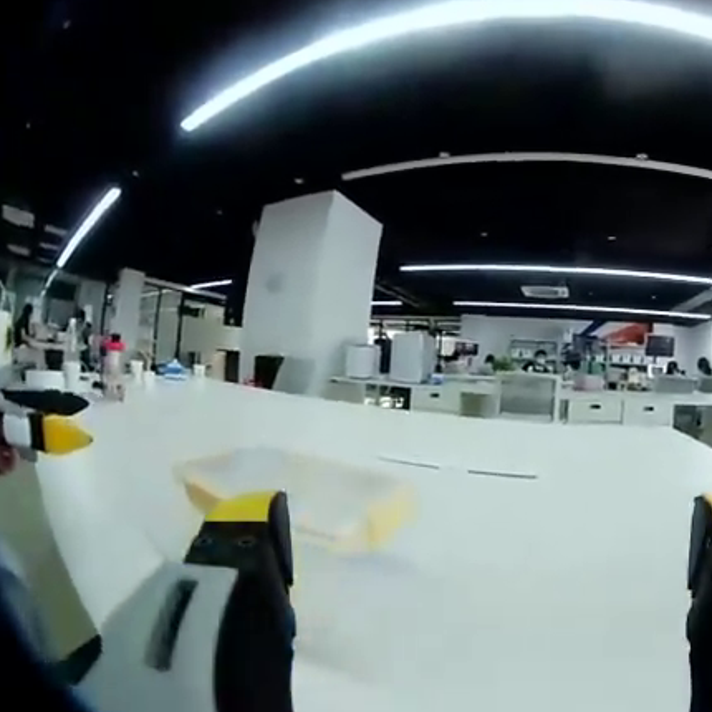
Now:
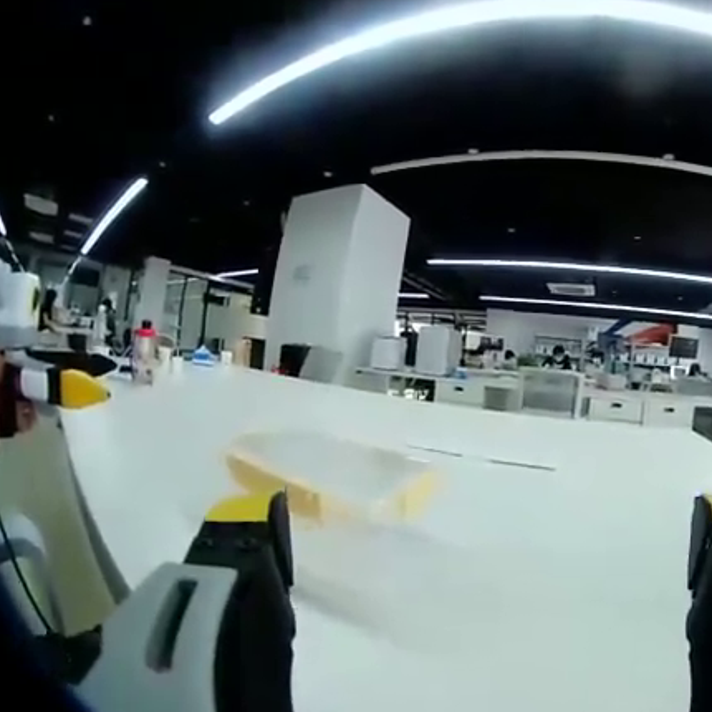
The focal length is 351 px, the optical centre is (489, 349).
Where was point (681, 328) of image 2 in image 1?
[656, 327]
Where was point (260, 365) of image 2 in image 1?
[235, 377]
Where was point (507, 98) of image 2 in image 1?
[479, 100]
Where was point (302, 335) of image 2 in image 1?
[275, 345]
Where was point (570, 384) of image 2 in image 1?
[548, 387]
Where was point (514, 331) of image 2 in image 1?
[488, 336]
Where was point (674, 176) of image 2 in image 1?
[648, 175]
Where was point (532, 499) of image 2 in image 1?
[517, 511]
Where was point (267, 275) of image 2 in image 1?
[239, 286]
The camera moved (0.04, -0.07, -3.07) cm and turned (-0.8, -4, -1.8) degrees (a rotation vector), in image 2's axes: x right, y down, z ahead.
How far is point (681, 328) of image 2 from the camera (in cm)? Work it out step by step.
Same point in image 1: (656, 327)
Lens distortion: too large to triangulate
Depth by eye: about 554.9 cm
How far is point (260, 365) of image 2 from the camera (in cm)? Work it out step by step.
Same point in image 1: (235, 377)
Lens distortion: too large to triangulate
Depth by eye: about 330.6 cm
